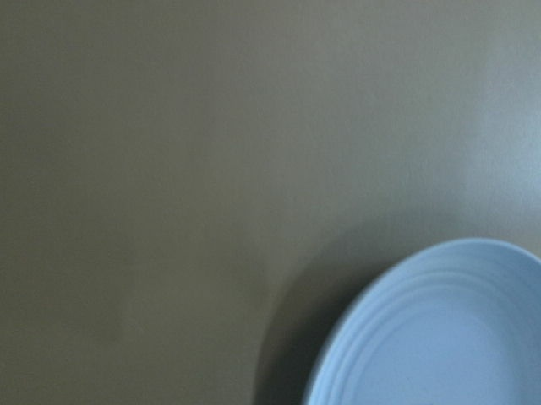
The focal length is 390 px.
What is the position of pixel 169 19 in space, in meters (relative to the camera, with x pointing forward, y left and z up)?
(0.196, 0.051, 0.093)

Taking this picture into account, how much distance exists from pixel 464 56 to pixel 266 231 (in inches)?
7.20

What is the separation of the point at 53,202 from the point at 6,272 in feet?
0.119

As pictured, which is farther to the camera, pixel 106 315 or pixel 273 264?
pixel 273 264

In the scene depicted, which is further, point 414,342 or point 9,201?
point 414,342

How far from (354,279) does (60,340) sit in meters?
0.155

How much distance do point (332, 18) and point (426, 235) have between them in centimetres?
14.5

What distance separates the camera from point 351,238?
0.759 ft

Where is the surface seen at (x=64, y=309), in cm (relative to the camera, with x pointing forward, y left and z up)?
(17.9, 9.4, -4.8)

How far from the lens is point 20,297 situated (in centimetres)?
17.3

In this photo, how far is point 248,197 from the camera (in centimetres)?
21.0

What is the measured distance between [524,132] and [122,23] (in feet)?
0.897

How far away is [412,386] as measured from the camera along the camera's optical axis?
0.786 feet

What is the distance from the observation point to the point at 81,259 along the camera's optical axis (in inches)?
7.15

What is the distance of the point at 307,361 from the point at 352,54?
180mm

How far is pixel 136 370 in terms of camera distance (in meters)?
0.189

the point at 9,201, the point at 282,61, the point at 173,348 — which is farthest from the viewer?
the point at 282,61

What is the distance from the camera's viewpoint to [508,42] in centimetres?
27.9

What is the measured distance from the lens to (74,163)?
182 millimetres

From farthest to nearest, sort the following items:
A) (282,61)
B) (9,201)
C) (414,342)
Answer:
(414,342), (282,61), (9,201)

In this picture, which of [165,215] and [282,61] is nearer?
[165,215]

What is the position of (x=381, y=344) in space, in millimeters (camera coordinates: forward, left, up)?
(230, -65, -82)

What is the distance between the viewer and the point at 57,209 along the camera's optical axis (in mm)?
179
